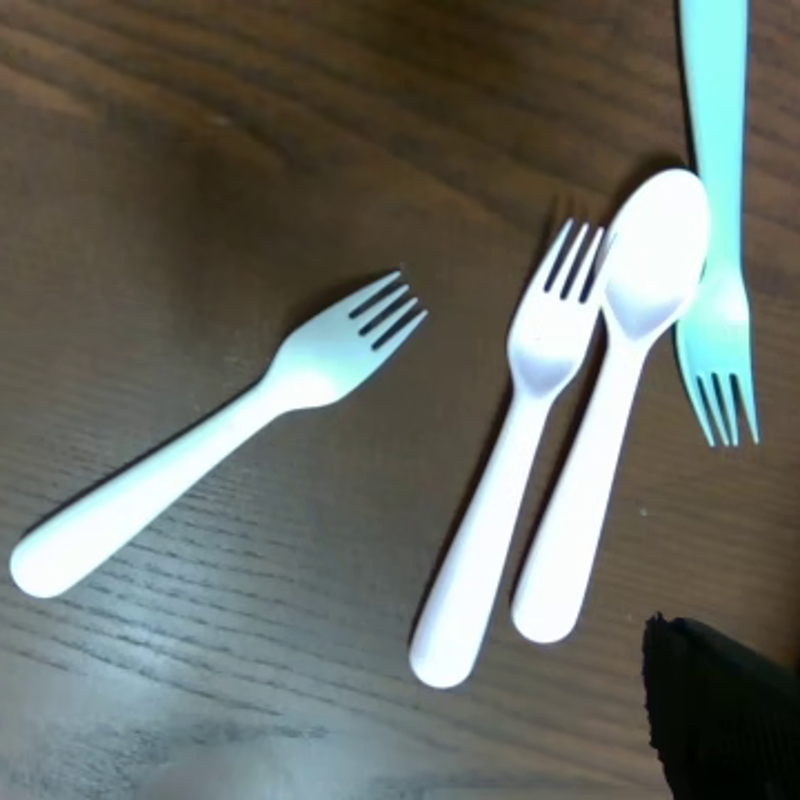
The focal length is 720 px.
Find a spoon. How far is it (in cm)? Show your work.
Position in the image: (656, 236)
Edges: (542, 643), (678, 169)
Size in the image = √((678 − 542)² + (643 − 169)²) = 493 px
Physical size ≈ 16.2 cm
Depth = focal length × physical size ÷ size in the image = 720 × 16.2 ÷ 493 = 23.7 cm
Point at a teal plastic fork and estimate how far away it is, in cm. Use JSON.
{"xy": [716, 325], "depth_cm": 23.9}
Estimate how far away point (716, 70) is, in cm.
23.1
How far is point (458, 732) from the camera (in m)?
0.253
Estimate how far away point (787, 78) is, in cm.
23.7
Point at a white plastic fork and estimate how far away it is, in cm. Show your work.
Position in the image: (552, 325)
Edges: (425, 683), (588, 227)
Size in the image = √((588 − 425)² + (683 − 227)²) = 484 px
Physical size ≈ 16.2 cm
Depth = focal length × physical size ÷ size in the image = 720 × 16.2 ÷ 484 = 24.1 cm
